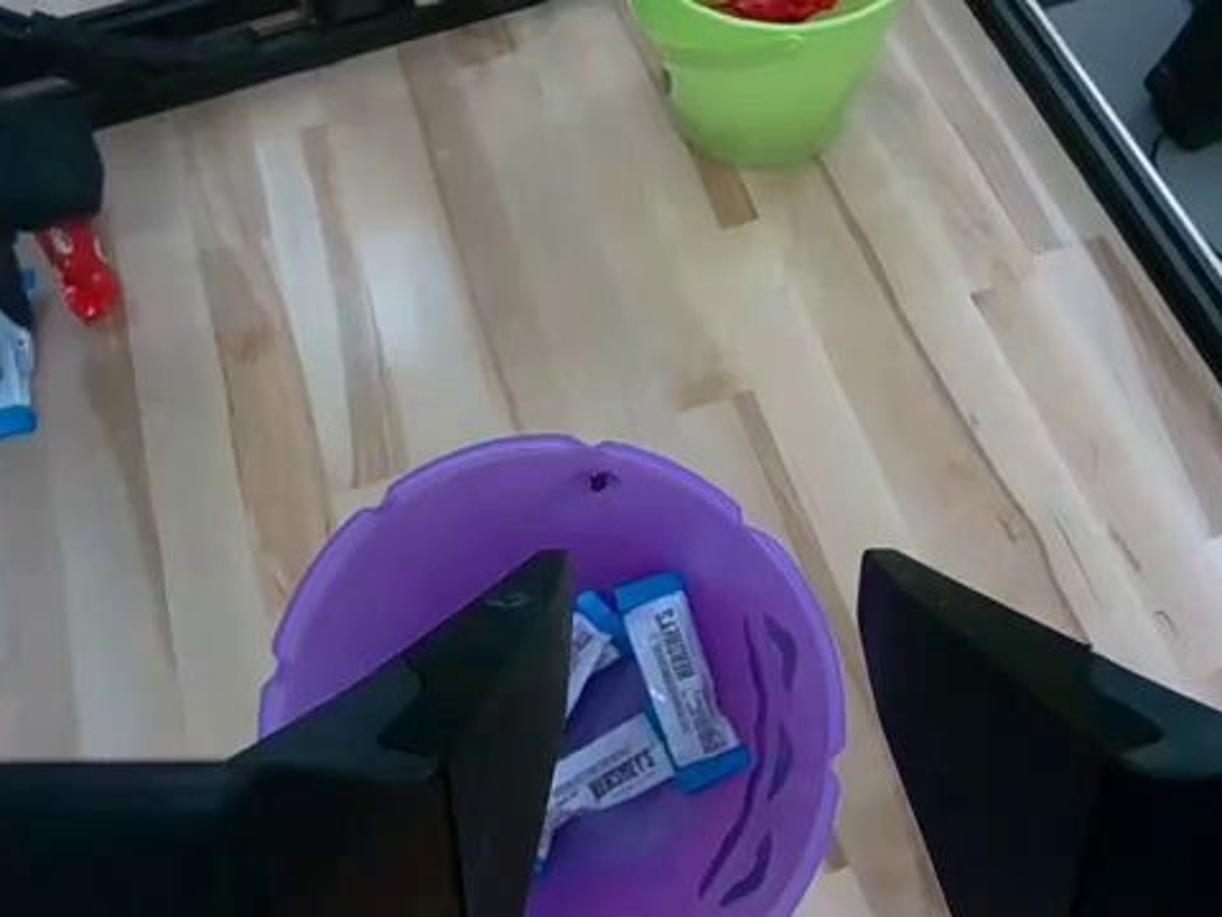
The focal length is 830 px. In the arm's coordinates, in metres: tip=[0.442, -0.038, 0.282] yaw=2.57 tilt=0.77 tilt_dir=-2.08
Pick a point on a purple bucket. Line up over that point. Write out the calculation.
Purple bucket: pixel (716, 852)
Going straight down, the gripper lands at: (719, 743)
Gap right in the image ~ -0.002 m
Gap up in the image ~ -0.042 m
Image right, in the arm's axes = (cos(yaw), sin(yaw)) = (cos(2.57), sin(2.57)) = (-0.841, 0.541)
Image up, in the arm's axes = (-sin(yaw), cos(yaw)) = (-0.541, -0.841)
Move = gap right * image right + gap up * image up = -0.002 * (-0.841, 0.541) + (-0.042) * (-0.541, -0.841) = (0.024, 0.034) m
Goal = tip + move = (0.442, -0.038) + (0.024, 0.034) = (0.466, -0.004) m
Distance to move = sqrt(0.024**2 + 0.034**2) = 0.042 m
Lined up before moving (within 0.02 m)? 0.042 >= 0.02, so no
